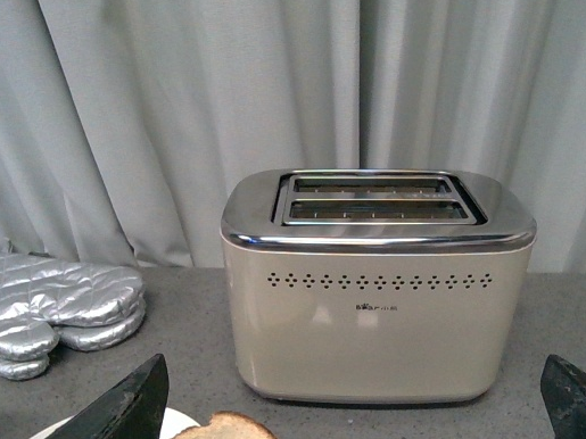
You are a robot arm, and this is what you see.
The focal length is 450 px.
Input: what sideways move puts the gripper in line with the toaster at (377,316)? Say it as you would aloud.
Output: four centimetres right
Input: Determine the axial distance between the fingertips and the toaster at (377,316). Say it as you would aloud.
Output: twenty-one centimetres
